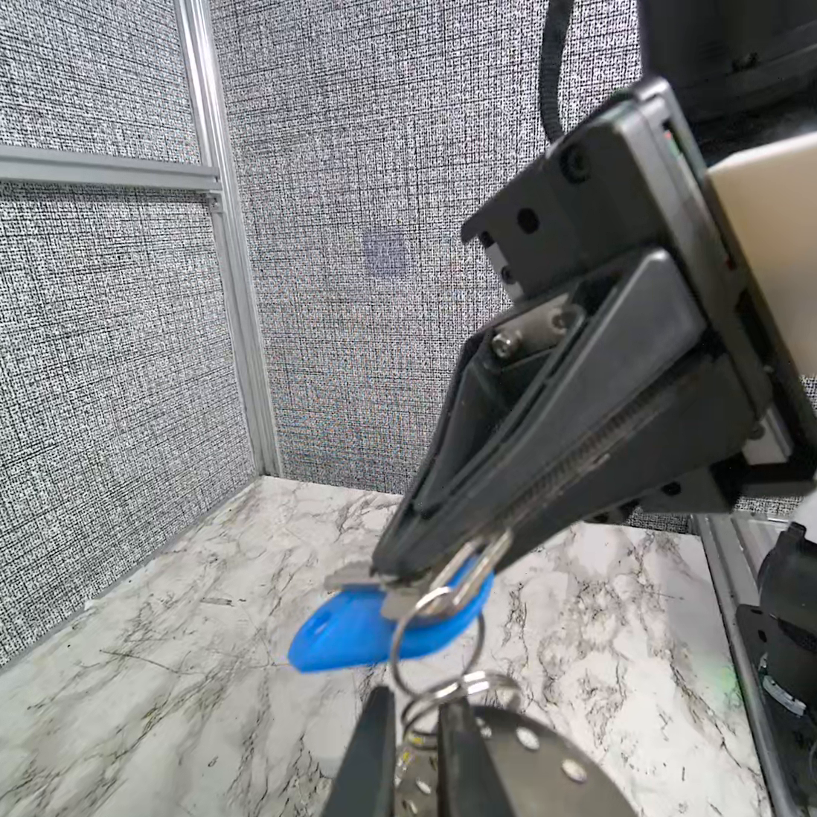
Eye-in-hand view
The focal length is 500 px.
Do I correct left or right to get aligned with the blue tag at (347, 633)?
a. left
b. right
=> a.
vertical gripper-frame offset to the blue tag at (347, 633)? A rough figure will do.
=> up by 1 centimetre
remaining gripper advance to the blue tag at (347, 633)? A rough figure will do.
=> 1 centimetre
